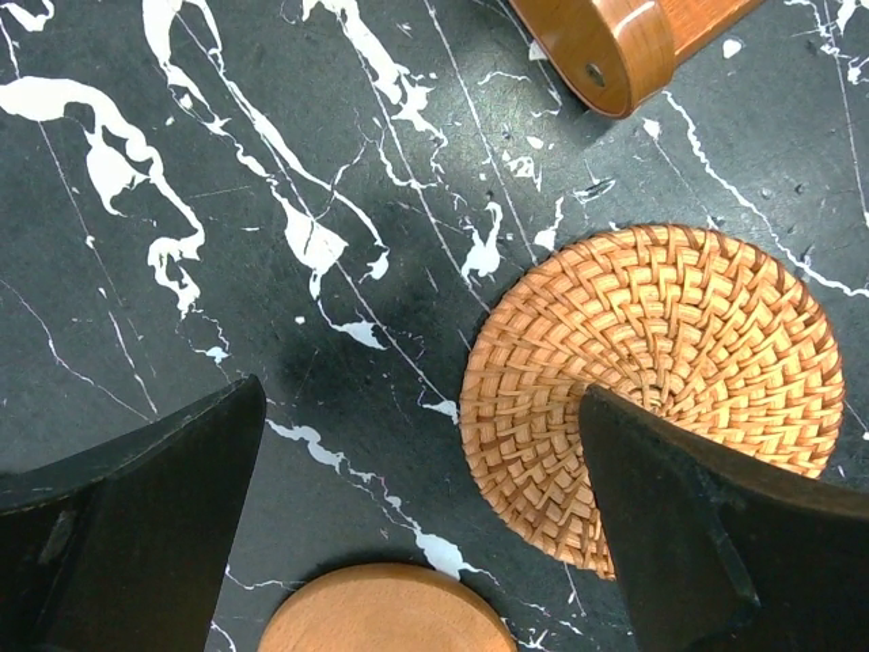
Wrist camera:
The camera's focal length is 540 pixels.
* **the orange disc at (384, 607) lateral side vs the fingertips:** left
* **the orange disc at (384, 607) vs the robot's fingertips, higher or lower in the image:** lower
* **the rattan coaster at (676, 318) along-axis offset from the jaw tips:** 14 mm
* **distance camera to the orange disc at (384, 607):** 170 mm
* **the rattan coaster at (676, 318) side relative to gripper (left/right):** right
